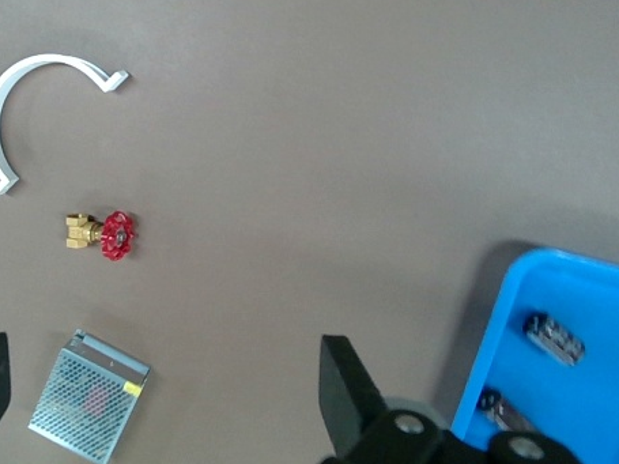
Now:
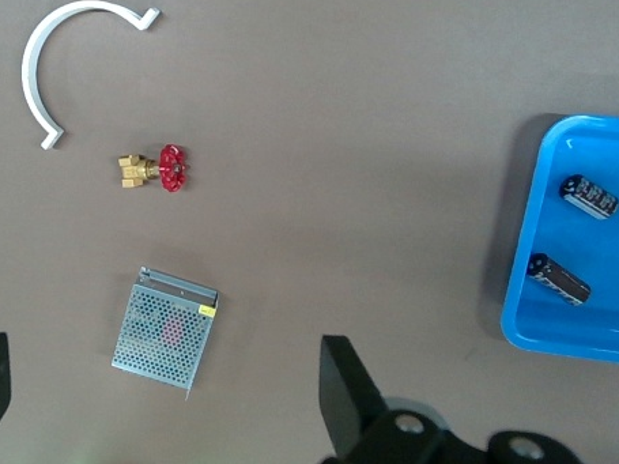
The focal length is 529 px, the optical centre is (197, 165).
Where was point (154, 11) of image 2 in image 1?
[121, 75]
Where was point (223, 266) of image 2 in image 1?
[159, 342]
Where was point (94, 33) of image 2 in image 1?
[61, 86]
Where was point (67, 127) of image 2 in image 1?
[22, 175]
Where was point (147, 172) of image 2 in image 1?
[92, 235]
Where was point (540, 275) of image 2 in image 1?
[491, 412]
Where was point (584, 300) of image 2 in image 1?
hidden
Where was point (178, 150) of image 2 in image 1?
[127, 218]
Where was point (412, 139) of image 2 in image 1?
[372, 245]
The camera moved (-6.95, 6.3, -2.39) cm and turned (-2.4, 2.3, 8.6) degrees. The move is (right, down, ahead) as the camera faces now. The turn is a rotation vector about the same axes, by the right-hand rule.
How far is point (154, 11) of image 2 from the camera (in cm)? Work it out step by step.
Same point in image 1: (121, 75)
Lens distortion: small
Corrected for the turn = (121, 75) rotated by (2.4, -2.3, -8.6) degrees = (84, 66)
Disparity in x = 84 - 154 = -70 px
Pixels from centre = 84 - 197 = -113 px
Depth = (focal length · move right - pixels from centre · move ahead) / disparity = (529 · (-6.95) - (-113) · (-2.39)) / (-70) = (-3676.55 - 270.07) / (-70) = -3946.62 / (-70) = 56.4 cm
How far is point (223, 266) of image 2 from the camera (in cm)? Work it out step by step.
Same point in image 1: (159, 342)
Lens distortion: small
Corrected for the turn = (159, 342) rotated by (2.4, -2.3, -8.6) degrees = (163, 323)
Disparity in x = 163 - 223 = -60 px
Pixels from centre = 163 - 197 = -34 px
Depth = (focal length · move right - pixels from centre · move ahead) / disparity = (529 · (-6.95) - (-34) · (-2.39)) / (-60) = (-3676.55 - 81.26) / (-60) = -3757.81 / (-60) = 62.6 cm
